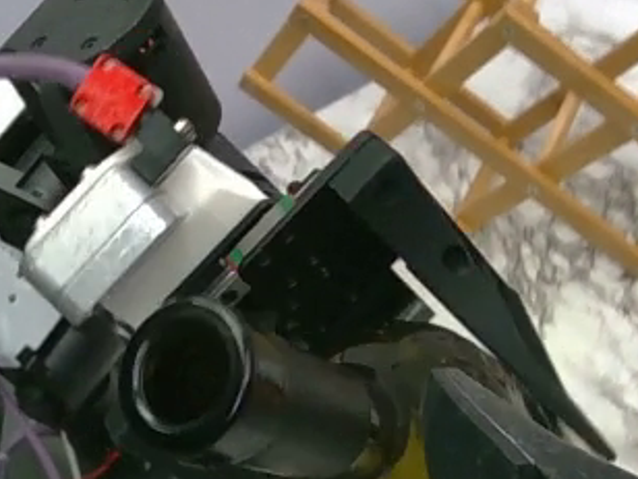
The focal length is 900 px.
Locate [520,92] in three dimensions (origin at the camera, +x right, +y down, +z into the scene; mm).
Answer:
(190, -139, 877)

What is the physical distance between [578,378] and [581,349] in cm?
2.5

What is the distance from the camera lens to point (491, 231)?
0.77m

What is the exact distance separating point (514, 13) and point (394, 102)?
5.59 inches

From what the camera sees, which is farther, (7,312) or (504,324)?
(7,312)

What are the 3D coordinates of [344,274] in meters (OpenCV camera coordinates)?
(0.007, 0.011, 0.276)

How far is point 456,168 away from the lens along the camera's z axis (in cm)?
82.9

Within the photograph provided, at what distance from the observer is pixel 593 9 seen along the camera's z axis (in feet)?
3.04

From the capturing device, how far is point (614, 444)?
2.032ft

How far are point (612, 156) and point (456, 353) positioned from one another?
0.59m

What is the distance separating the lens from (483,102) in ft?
2.74

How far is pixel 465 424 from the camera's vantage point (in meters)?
0.12

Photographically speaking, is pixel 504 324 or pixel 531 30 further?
pixel 531 30

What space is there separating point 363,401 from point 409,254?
0.07m

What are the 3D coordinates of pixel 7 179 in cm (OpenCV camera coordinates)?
(-13.6, -2.6, 38.4)

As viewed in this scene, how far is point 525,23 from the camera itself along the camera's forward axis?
22.35 inches

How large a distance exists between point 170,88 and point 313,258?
8.7 centimetres

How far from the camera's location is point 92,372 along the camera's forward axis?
2.065 feet

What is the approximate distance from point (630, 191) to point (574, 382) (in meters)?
0.19

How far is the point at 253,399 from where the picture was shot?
17.4cm
